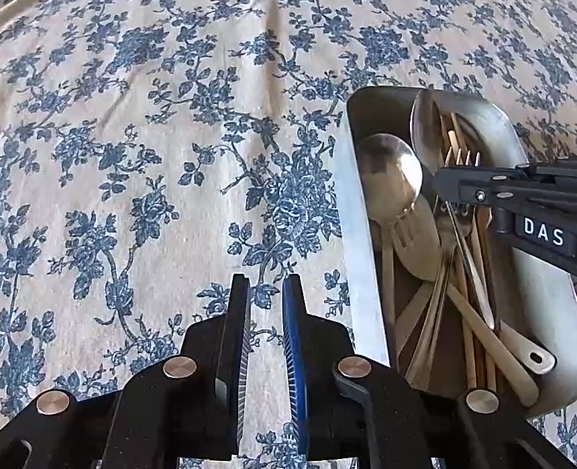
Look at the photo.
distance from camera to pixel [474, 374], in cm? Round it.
21 cm
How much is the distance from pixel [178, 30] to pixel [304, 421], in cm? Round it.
36 cm
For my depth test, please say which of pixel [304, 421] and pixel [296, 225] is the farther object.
pixel [296, 225]
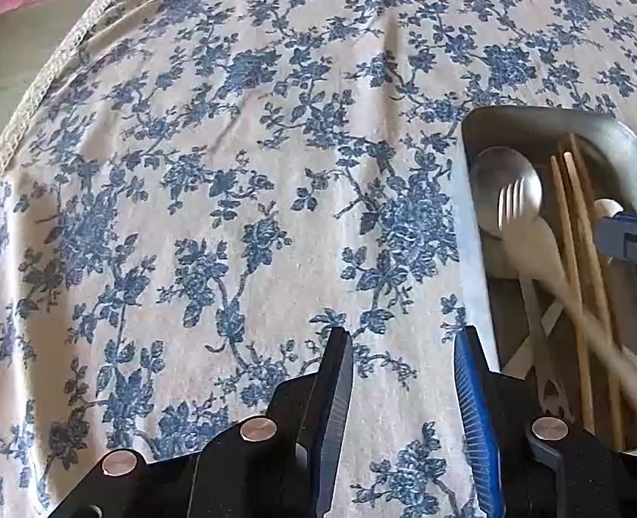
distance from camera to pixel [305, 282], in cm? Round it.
27 cm
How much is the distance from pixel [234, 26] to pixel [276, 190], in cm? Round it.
23 cm
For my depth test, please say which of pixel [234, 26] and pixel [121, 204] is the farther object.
pixel [234, 26]
